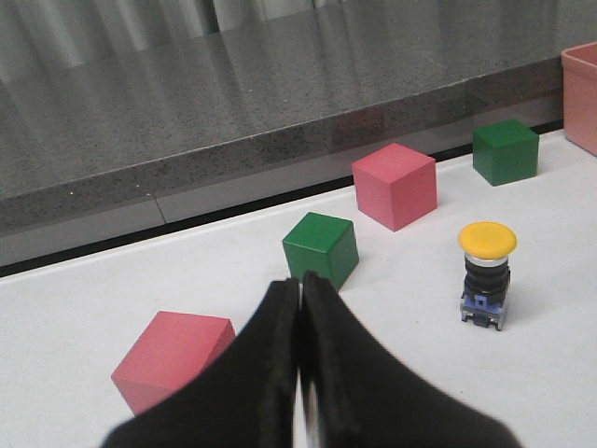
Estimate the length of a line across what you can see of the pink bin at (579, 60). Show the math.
True span ~ 10.6 cm
Opposite edges: (579, 46), (579, 145)
Apparent span = 145 - 46 = 99 px
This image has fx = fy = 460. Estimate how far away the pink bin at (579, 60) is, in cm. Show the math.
Depth = focal length * true span / apparent span = 460 * 10.6 / 99 = 49.3 cm
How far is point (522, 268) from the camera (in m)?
0.388
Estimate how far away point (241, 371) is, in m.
0.072
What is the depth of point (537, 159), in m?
0.516
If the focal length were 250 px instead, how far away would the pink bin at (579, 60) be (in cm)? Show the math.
Depth = focal length * true span / apparent span = 250 * 10.6 / 99 = 26.8 cm
